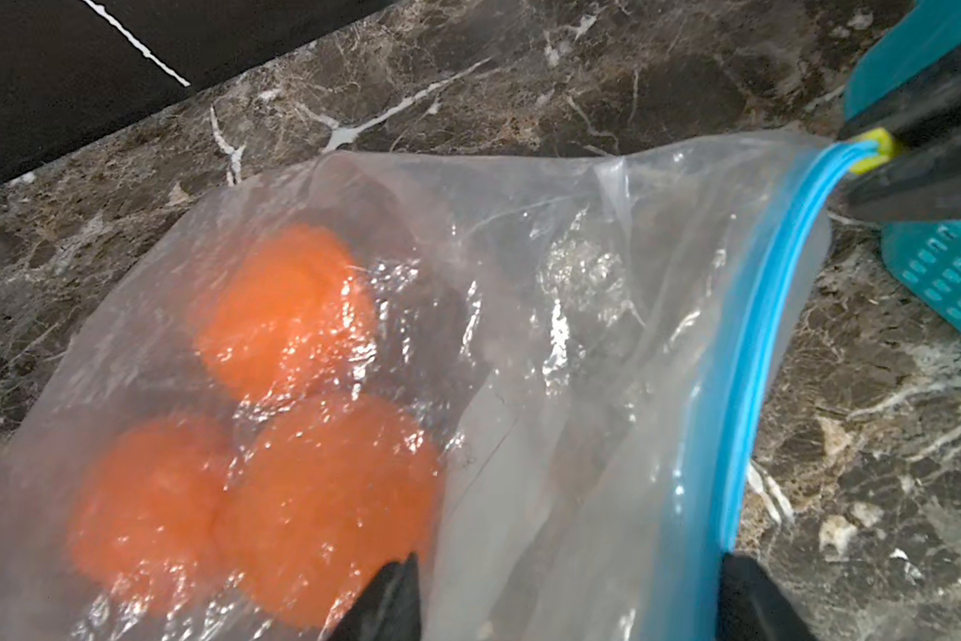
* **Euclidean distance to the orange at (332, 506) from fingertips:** 15.8 cm.
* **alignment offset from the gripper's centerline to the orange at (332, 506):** 8.4 cm to the left, 9.4 cm down.
